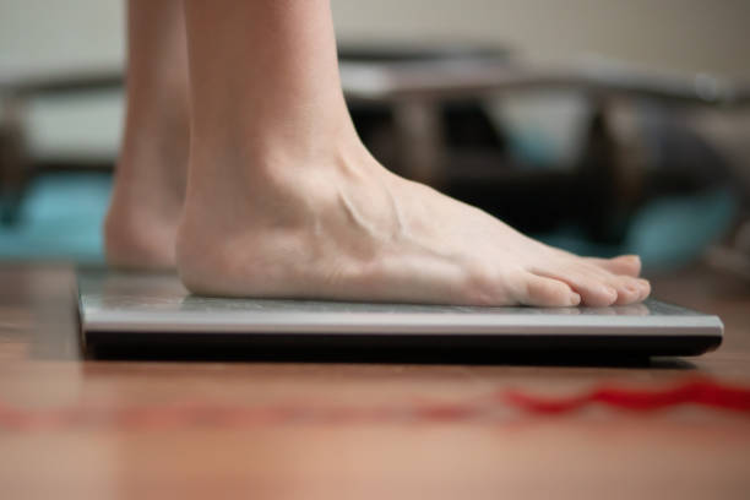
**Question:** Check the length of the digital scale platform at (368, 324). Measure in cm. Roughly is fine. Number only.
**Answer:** 31

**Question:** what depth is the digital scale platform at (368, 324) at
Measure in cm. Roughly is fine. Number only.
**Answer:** 70

